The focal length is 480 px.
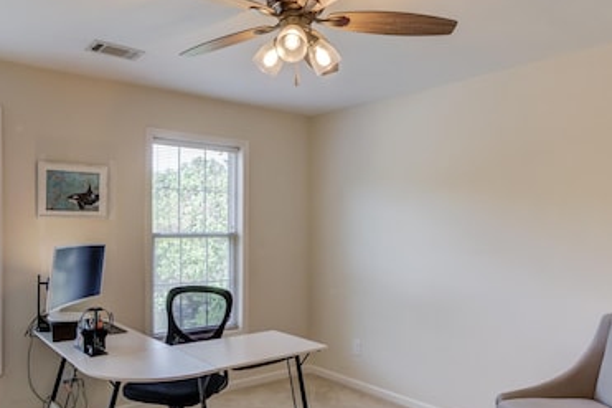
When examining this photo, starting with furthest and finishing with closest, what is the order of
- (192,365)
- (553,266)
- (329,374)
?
(329,374) > (553,266) > (192,365)

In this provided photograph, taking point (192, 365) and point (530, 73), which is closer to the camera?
point (192, 365)

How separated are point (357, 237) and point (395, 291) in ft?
2.06

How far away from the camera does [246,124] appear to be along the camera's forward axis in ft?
14.4

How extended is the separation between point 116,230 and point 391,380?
2535 millimetres

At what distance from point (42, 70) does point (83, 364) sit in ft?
6.88

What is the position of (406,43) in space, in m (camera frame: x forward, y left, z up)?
(2.91, -0.59, 0.94)

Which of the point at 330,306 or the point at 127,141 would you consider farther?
the point at 330,306

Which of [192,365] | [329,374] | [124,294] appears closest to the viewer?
[192,365]

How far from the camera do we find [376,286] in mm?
4171

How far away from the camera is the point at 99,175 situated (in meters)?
3.53

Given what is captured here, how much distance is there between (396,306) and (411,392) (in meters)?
0.69

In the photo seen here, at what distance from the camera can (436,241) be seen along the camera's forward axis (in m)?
3.75

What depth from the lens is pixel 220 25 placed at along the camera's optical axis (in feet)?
8.64

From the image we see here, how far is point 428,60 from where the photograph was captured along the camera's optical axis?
3.19m

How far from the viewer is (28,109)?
325cm

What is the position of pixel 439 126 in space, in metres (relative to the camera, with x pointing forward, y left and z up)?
(3.76, -1.02, 0.58)

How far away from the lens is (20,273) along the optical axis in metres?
3.15

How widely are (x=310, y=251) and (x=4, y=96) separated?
289 cm

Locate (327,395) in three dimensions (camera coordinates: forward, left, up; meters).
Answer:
(4.05, -0.18, -1.65)

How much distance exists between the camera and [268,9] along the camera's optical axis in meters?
1.90

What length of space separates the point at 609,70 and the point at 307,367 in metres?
3.47
